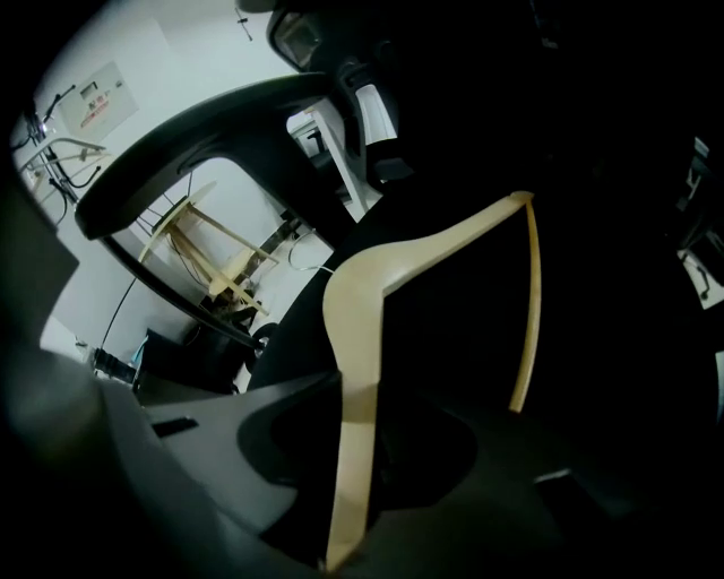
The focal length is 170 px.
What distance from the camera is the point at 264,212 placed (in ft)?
4.172

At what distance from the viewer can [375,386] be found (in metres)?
0.101

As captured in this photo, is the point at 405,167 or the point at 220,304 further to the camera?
the point at 220,304

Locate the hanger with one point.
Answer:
(363,294)

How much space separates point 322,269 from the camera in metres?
0.158

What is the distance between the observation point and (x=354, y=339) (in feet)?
0.375

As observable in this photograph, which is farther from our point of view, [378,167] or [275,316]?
[275,316]

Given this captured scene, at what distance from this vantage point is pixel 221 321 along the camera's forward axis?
59.5cm

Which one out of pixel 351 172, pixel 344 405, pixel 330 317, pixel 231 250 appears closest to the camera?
pixel 344 405

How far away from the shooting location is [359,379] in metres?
0.104

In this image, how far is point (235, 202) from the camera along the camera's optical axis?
107.0 cm

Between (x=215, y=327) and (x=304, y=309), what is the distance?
0.713 metres

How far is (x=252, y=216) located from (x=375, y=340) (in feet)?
5.076

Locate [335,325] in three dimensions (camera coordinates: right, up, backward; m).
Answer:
(-0.019, -0.028, -0.120)

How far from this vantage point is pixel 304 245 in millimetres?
1261

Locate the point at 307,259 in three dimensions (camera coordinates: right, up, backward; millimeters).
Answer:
(-386, 186, -1153)

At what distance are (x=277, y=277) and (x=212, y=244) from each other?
0.573 meters

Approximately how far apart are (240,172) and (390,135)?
4.310 feet
